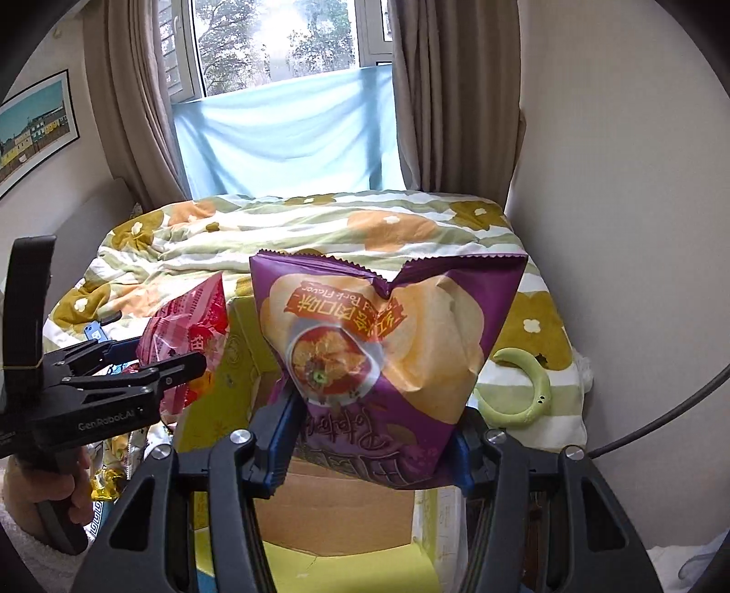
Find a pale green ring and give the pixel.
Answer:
(520,392)

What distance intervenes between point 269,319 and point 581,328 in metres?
0.885

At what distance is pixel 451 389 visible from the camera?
0.079 metres

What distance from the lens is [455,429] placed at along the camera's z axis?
0.084 metres

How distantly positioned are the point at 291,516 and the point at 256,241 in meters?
0.875

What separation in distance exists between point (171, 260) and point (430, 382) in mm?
1184

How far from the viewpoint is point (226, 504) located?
0.163 ft

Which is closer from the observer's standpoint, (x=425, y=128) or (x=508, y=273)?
(x=508, y=273)

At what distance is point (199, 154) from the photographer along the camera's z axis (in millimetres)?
1187

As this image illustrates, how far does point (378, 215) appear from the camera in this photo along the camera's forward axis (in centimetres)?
91.5

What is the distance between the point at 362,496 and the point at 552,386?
0.476 m

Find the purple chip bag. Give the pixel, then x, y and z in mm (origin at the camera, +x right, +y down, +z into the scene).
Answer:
(393, 361), at (8, 15, 85)

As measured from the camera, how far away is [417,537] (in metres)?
0.216

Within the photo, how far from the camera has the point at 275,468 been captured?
0.069 m

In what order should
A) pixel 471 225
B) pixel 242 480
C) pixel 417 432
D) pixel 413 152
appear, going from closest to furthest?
pixel 242 480 < pixel 417 432 < pixel 471 225 < pixel 413 152

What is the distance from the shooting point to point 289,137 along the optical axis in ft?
3.860

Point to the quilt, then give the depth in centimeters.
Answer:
(320, 219), 95.7 centimeters

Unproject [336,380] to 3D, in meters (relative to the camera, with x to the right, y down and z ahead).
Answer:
(-0.009, 0.021, 0.085)

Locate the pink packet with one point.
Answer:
(192, 333)

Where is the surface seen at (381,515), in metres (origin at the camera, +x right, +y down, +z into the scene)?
(0.018, 0.219, 0.244)

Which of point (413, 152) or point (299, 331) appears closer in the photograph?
point (299, 331)

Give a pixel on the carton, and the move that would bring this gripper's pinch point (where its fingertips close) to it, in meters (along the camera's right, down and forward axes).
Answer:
[228,392], offset (-0.154, 0.055, 0.150)
